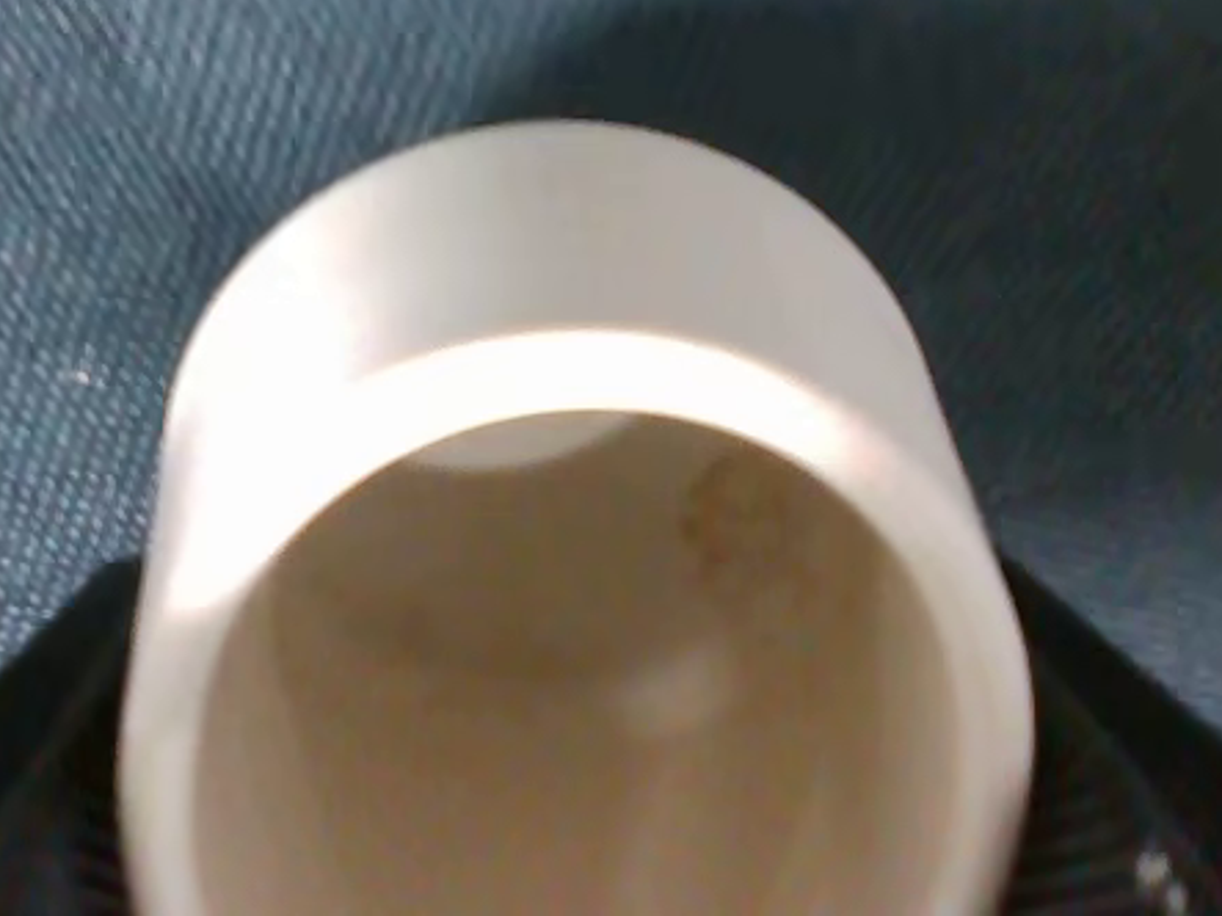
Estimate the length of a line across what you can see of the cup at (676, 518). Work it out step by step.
Actual size ≈ 4.4 cm
Edges: (155, 518), (980, 518)
Size in pixels = 980 - 155 = 825 px
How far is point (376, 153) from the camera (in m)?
0.15
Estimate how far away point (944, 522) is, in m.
0.08
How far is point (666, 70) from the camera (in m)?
0.14
